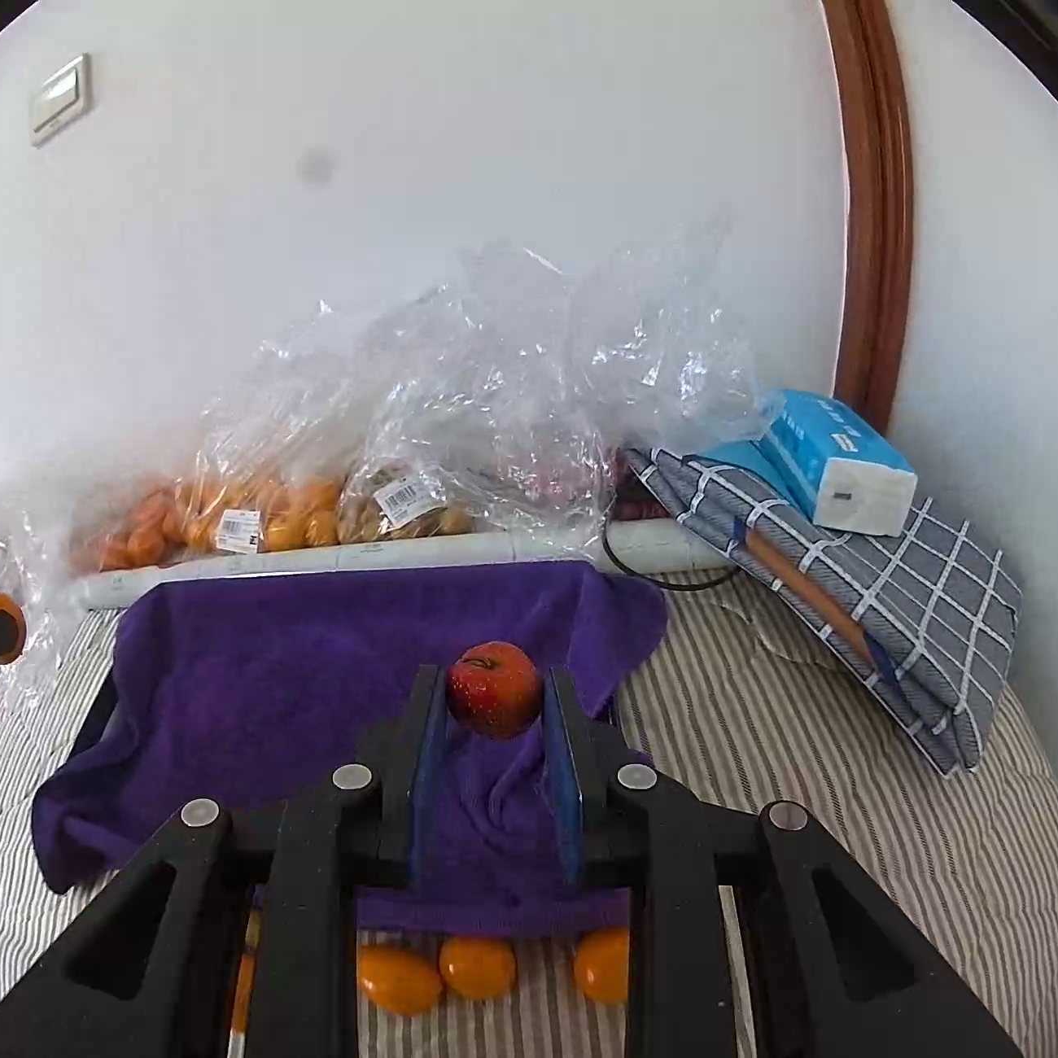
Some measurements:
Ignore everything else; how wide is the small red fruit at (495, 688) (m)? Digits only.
0.022
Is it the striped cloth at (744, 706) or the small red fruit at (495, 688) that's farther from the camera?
striped cloth
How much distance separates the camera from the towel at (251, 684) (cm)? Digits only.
29.2
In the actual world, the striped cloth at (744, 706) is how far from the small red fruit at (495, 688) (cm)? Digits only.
21.0
